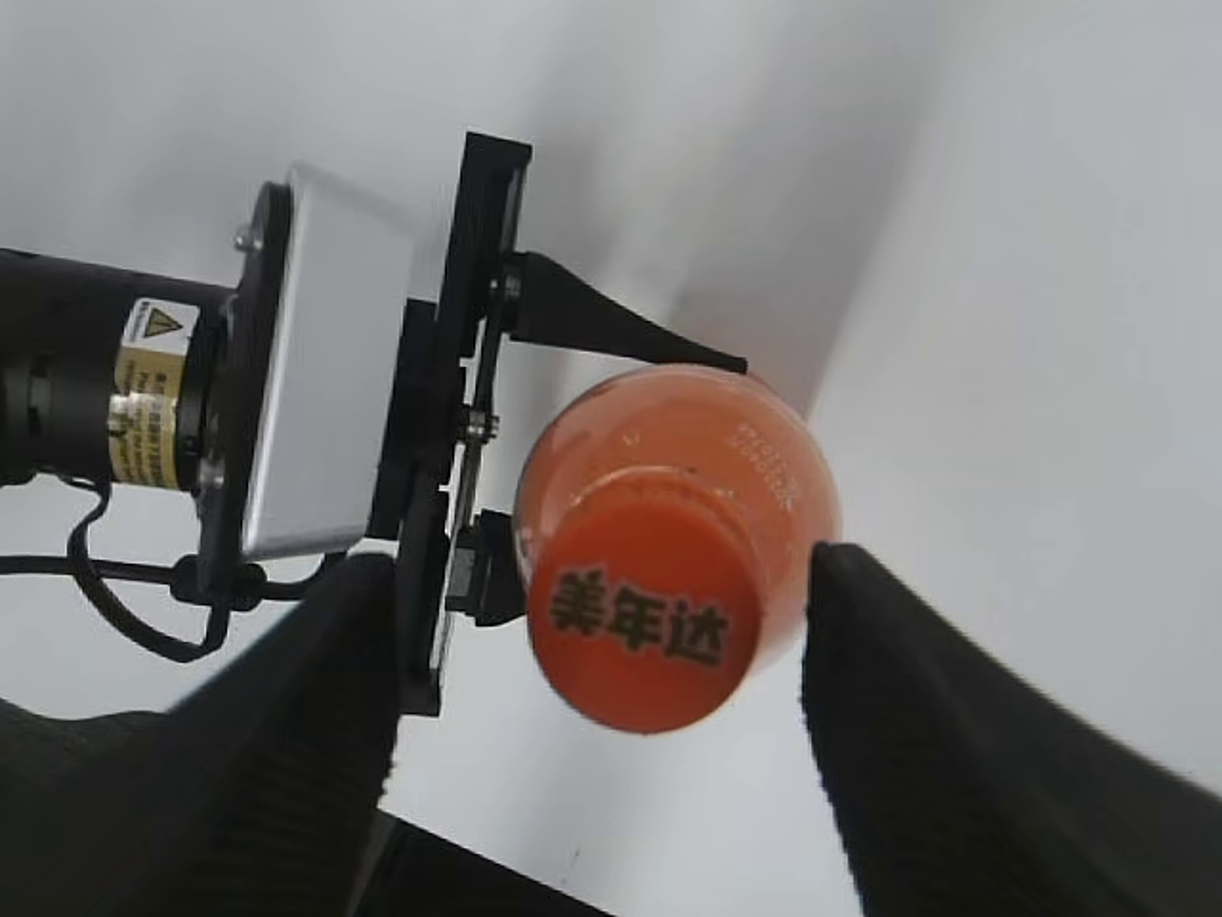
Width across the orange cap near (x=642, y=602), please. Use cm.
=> approx. 2.8 centimeters
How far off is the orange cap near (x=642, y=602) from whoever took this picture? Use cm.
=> approx. 11.2 centimeters
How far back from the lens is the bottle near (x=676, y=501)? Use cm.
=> approx. 11.4 centimeters
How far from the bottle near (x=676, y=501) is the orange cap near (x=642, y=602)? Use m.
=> approx. 0.013 meters
